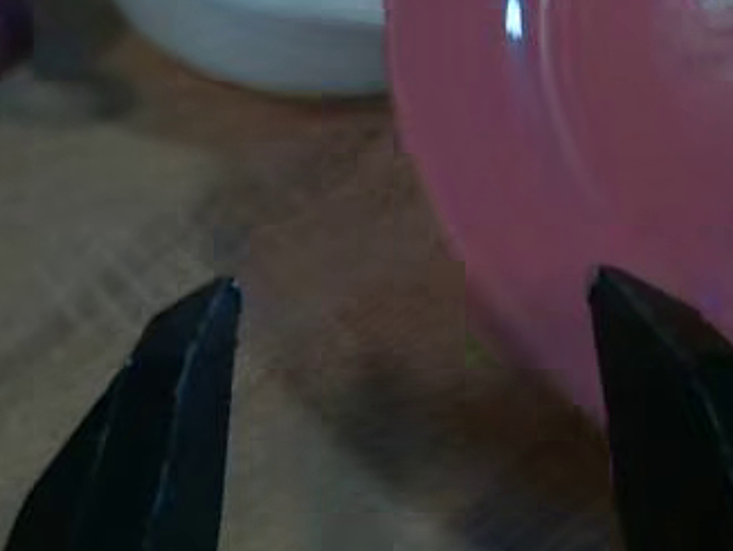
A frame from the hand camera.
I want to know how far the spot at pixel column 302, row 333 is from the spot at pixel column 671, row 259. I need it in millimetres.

82mm

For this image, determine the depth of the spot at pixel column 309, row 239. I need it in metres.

0.229m

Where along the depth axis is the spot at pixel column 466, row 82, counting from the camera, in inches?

6.4in

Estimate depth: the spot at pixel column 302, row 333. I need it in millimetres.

207mm

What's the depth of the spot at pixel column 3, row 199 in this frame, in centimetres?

21.1cm

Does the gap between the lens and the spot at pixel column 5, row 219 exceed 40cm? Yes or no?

No

